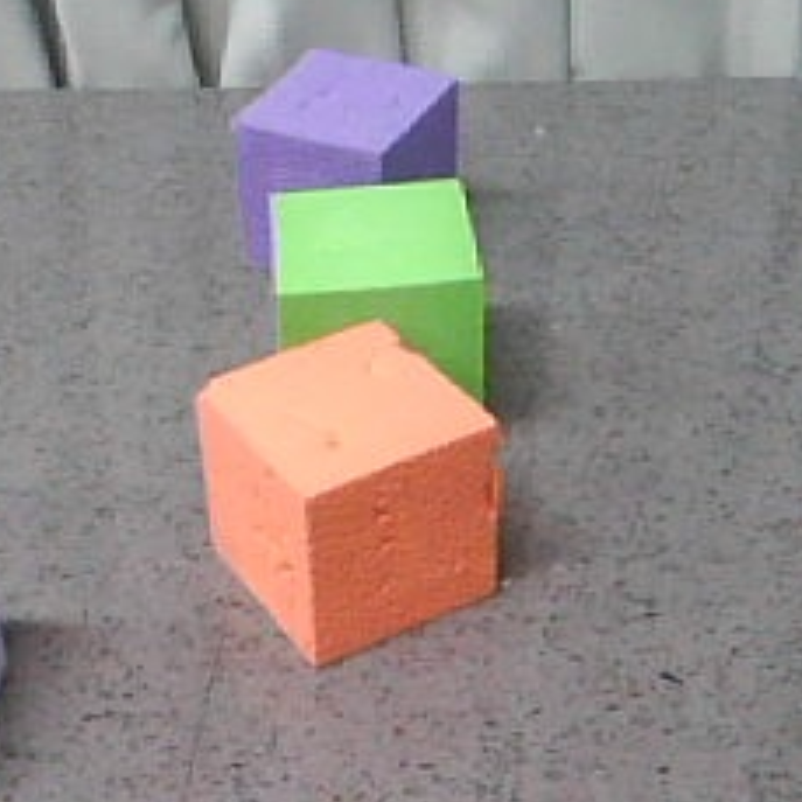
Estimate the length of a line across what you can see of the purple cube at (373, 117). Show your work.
Real size ≈ 8.2 cm
Edge pixels: (241, 184), (454, 77)
Size in pixels = sqrt((454 - 241)^2 + (184 - 77)^2) = 238 px
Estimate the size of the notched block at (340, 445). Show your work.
Real size ≈ 8.4 cm
Edge pixels: (301, 347), (413, 626)
Size in pixels = sqrt((413 - 301)^2 + (626 - 347)^2) = 301 px
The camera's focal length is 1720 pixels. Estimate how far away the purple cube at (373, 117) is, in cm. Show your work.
Distance from the camera = focal length * real size / size in pixels = 1720 * 8.2 / 238 = 59.3 cm
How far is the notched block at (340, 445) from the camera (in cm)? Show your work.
Distance from the camera = focal length * real size / size in pixels = 1720 * 8.4 / 301 = 48.0 cm
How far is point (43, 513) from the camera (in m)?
0.534
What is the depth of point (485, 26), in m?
0.718
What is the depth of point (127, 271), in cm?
63.9
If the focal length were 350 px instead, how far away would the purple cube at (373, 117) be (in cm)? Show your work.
Distance from the camera = focal length * real size / size in pixels = 350 * 8.2 / 238 = 12.1 cm
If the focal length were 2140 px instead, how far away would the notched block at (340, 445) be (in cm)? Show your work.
Distance from the camera = focal length * real size / size in pixels = 2140 * 8.4 / 301 = 59.7 cm
